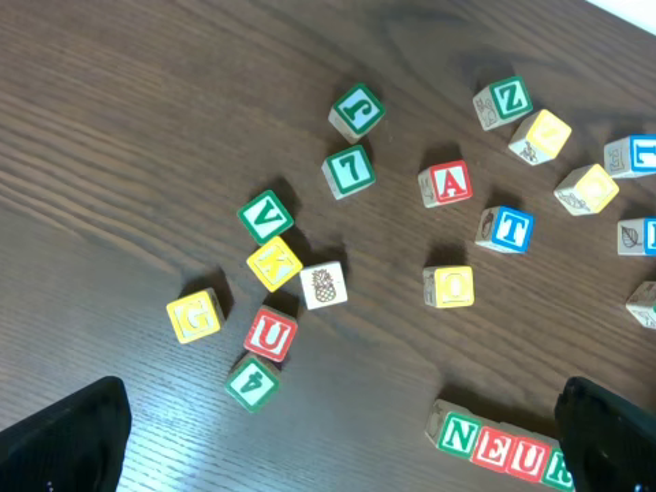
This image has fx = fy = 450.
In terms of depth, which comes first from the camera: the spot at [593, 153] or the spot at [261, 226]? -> The spot at [261, 226]
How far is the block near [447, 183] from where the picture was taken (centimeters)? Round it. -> 34 centimeters
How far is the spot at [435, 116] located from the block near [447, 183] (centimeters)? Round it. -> 7 centimeters
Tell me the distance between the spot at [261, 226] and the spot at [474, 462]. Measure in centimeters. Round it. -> 26 centimeters
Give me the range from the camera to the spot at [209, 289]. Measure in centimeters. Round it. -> 32 centimeters
